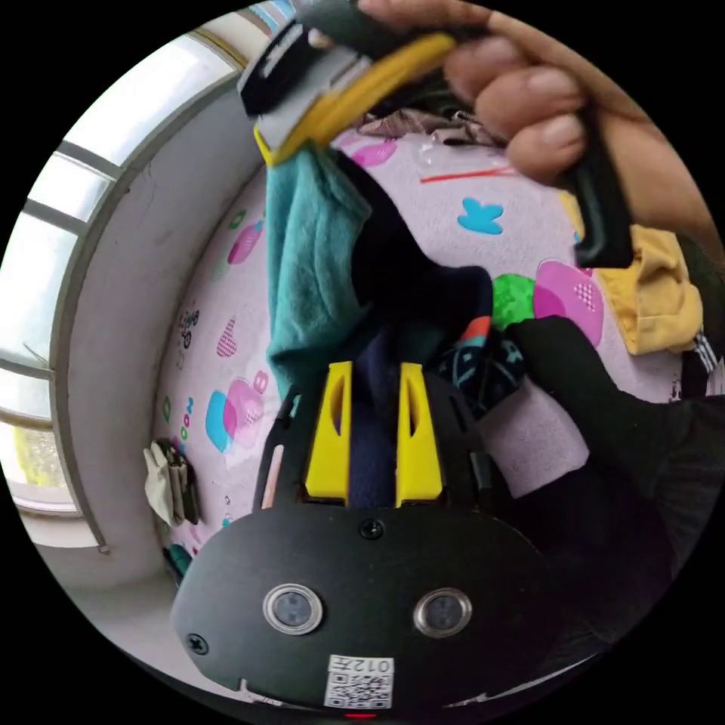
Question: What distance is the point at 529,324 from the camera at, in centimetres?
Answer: 24.0 cm

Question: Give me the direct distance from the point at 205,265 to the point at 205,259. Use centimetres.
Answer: 4.9 cm

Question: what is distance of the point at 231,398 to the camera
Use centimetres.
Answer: 44.1 cm

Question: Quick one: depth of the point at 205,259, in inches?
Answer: 24.3 in

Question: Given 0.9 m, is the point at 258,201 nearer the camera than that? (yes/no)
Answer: yes

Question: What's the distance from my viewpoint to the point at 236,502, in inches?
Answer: 16.1 in

